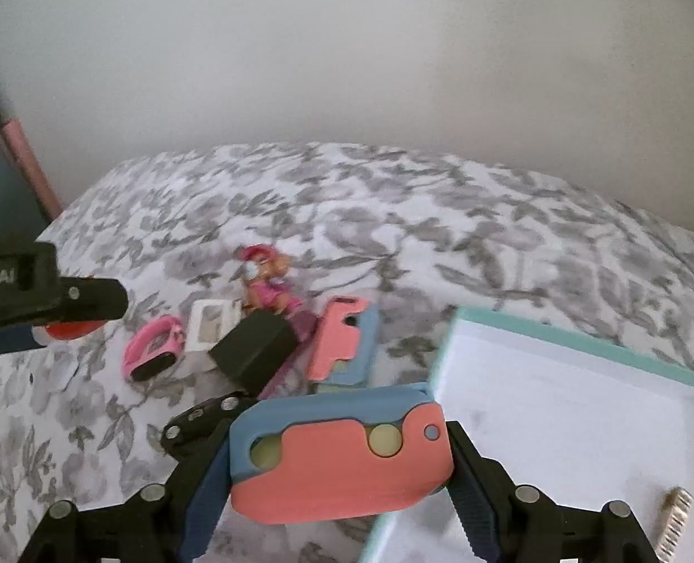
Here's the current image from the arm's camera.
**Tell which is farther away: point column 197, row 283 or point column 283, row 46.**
That's point column 283, row 46.

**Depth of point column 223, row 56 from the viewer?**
48.5 cm.

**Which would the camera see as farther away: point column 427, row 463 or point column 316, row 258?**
The more distant is point column 316, row 258.

